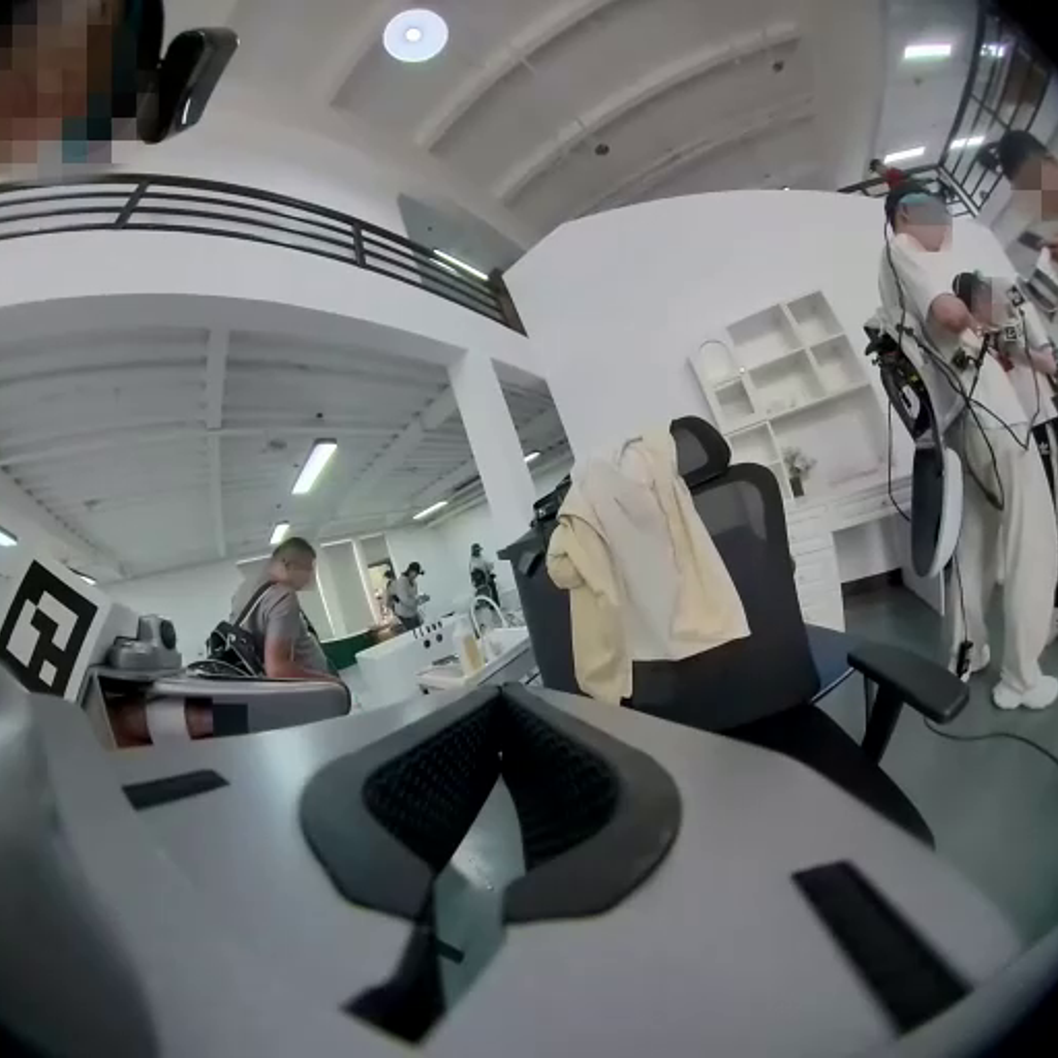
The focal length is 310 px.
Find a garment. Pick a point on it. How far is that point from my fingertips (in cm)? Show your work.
Where the fingertips would meet: at (484, 678), depth: about 10.7 cm
Garment: at (643, 554), depth: about 61.4 cm
Forward = object depth - fingertip depth = 61.4 - 10.7 = 50.7 cm
Right of the fingertips: about 29.8 cm
Down from the fingertips: about -0.7 cm
Distance = sqrt(forward^2 + right^2 + down^2) = sqrt(50.7^2 + 29.8^2 + (-0.7)^2) = 58.8 cm
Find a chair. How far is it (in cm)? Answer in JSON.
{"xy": [773, 620], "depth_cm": 50.9}
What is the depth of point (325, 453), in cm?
244.5
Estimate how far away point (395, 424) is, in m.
3.063
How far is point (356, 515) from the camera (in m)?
5.214
